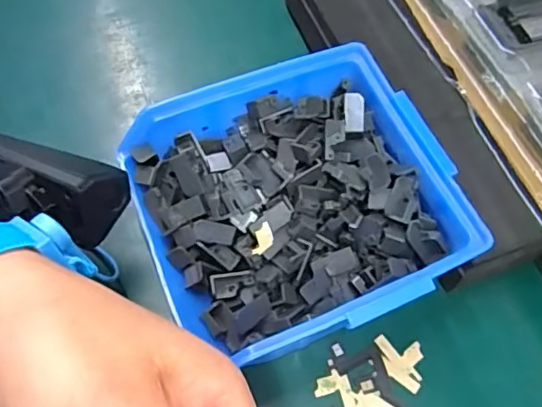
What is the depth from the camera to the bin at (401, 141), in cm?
26.7
